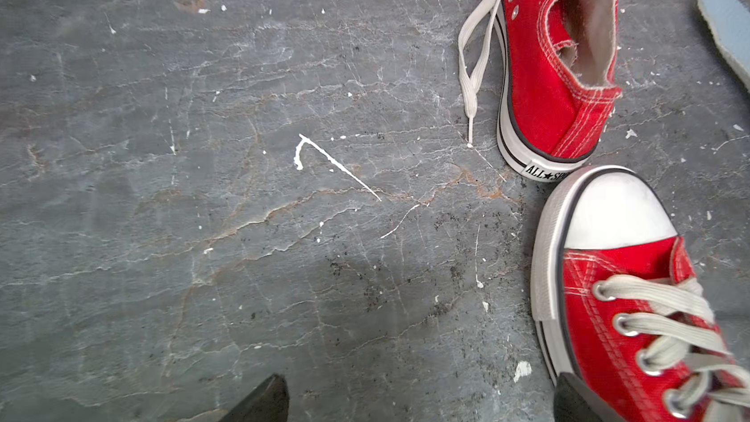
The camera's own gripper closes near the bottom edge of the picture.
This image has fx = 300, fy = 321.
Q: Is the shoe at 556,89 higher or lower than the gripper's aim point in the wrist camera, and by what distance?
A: up 0.077 metres
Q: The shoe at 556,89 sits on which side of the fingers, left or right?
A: right
